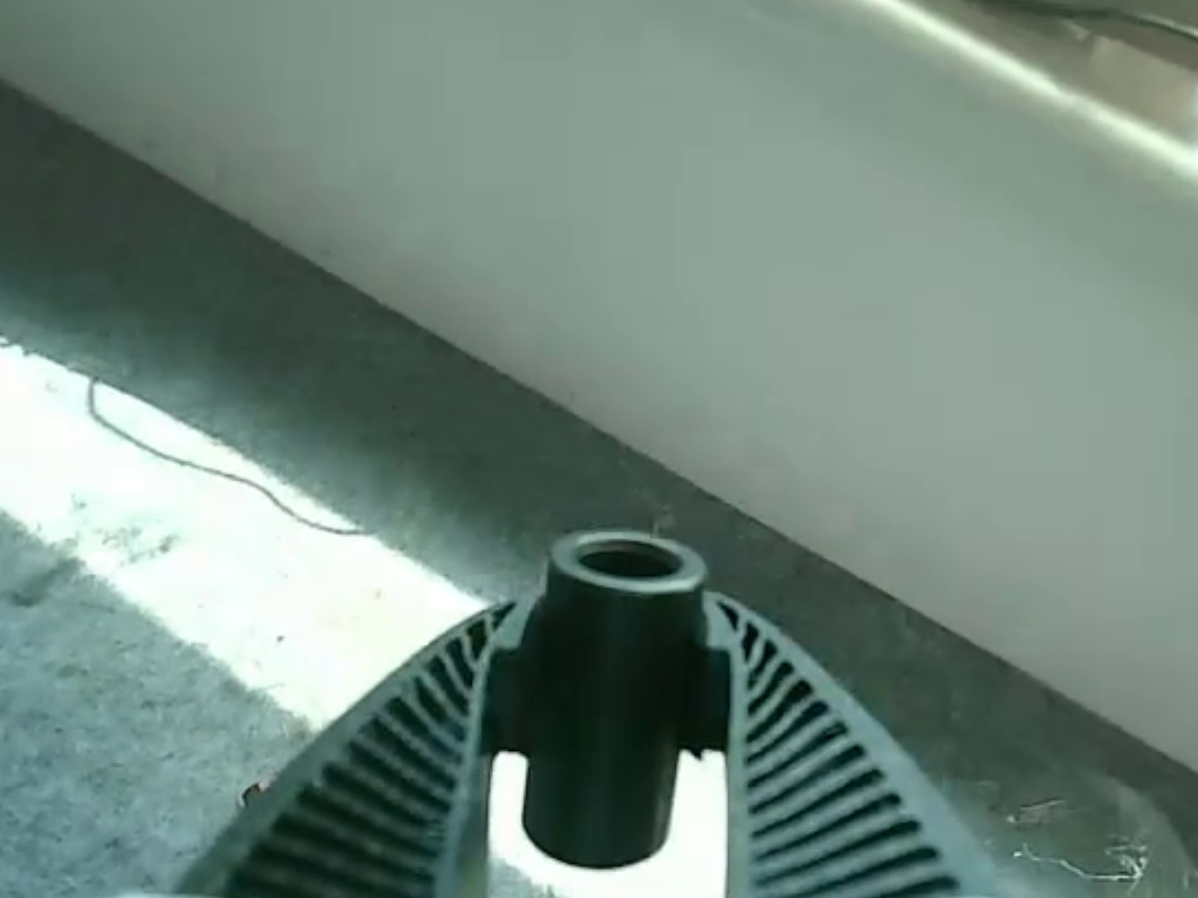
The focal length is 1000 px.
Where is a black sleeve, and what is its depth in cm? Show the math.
Position in the image: (608, 699)
Edge pixels: (605, 531), (605, 868)
Size in the image = 868 − 531 = 337 px
Real size ≈ 4.1 cm
Depth = focal length × real size ÷ size in the image = 1000 × 4.1 ÷ 337 = 12.2 cm
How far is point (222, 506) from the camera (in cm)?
44.5
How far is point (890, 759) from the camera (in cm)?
9.4
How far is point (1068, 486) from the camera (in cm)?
44.0
